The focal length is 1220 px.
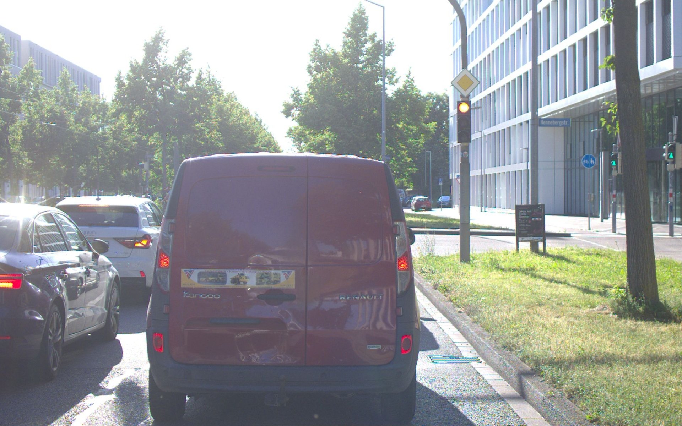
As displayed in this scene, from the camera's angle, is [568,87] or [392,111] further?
[568,87]

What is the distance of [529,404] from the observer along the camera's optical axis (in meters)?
9.12

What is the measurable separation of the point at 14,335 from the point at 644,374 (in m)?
4.75

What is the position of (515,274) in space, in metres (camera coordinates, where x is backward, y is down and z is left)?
(-20.10, 1.09, -2.92)

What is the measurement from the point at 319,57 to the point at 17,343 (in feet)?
200

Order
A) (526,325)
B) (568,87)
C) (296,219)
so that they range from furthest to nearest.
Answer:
(568,87) → (526,325) → (296,219)

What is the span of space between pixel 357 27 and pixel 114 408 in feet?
201

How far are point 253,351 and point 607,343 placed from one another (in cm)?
481

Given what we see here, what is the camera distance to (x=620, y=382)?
895 centimetres

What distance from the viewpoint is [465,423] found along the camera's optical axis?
8.35 metres

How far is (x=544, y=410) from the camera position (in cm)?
872

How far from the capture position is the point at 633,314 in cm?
1349

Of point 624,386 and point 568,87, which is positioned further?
point 568,87

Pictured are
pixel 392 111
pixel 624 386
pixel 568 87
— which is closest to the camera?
pixel 624 386

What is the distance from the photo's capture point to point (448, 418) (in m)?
8.53

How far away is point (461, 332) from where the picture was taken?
13630 millimetres

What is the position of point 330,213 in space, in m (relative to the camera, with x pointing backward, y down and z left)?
(-7.51, 0.03, 0.05)

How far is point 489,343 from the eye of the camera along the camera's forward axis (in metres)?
11.9

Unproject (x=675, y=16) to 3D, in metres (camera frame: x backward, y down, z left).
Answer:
(-51.77, -8.12, -14.32)

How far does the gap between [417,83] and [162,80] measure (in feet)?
47.4

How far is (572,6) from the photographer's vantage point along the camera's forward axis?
7289cm

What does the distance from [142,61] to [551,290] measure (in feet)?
180

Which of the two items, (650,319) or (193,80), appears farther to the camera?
(193,80)
